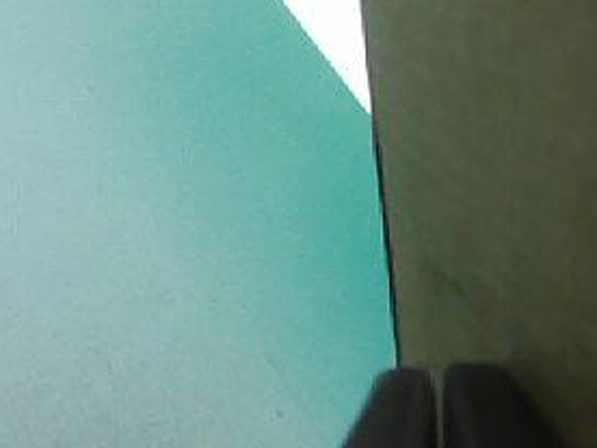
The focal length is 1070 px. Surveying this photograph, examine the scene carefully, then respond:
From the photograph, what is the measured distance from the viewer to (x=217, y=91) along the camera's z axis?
0.806 metres

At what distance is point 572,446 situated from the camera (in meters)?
0.097

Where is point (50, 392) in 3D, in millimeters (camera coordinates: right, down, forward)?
(-119, 82, 549)

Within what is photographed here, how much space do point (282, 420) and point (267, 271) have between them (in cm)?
11.3

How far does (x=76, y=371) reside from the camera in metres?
0.566

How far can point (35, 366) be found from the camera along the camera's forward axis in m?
0.552

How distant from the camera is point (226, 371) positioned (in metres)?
0.631

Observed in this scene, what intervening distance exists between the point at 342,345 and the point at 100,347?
0.186 meters

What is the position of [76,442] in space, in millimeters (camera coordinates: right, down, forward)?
(-104, 104, 539)

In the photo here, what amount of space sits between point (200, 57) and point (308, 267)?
193 mm

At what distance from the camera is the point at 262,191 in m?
0.764

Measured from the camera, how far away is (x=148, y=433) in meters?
0.569

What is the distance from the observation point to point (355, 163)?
0.872 meters

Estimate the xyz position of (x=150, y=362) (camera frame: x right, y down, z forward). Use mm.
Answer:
(-79, 74, 599)

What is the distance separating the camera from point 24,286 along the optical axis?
1.900ft
